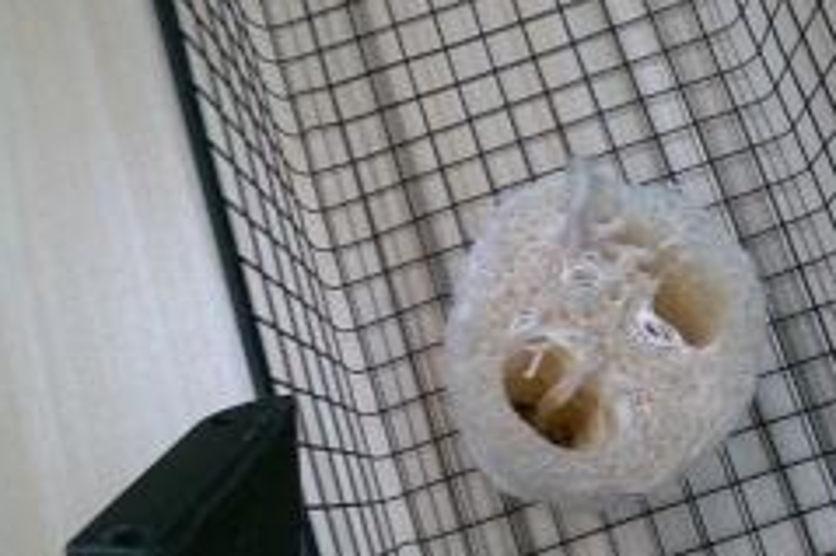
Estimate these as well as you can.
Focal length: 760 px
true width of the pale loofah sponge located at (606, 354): 5.9 centimeters
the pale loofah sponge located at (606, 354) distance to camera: 14.2 centimeters
